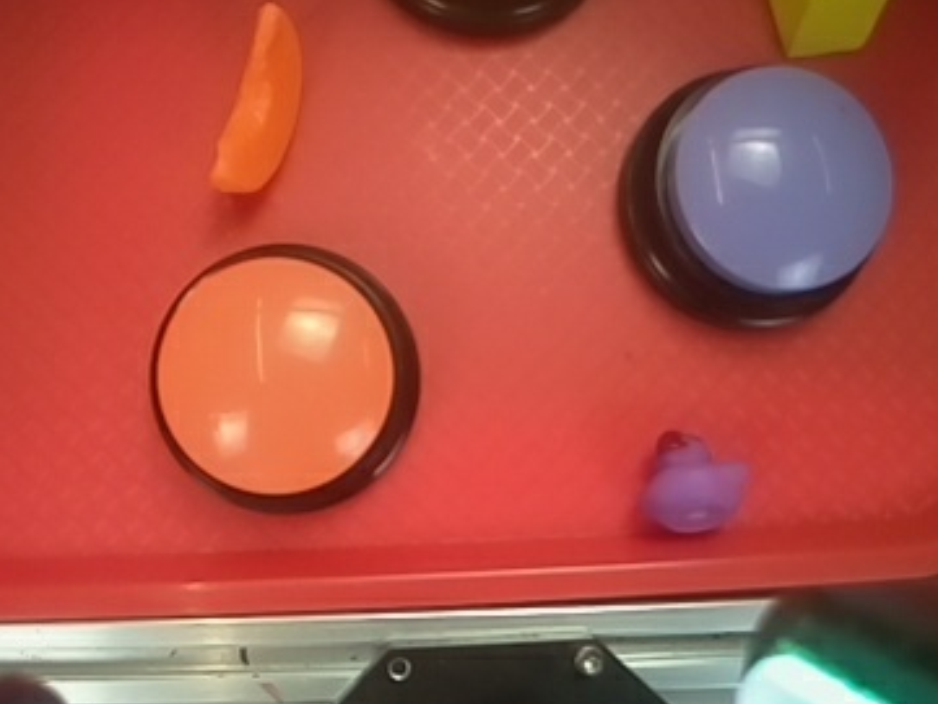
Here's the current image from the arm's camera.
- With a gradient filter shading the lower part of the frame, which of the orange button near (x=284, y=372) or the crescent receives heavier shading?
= the orange button
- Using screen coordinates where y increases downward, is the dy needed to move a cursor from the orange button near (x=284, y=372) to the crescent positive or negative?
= negative
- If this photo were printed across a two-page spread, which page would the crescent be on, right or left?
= left
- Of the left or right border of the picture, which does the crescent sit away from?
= right
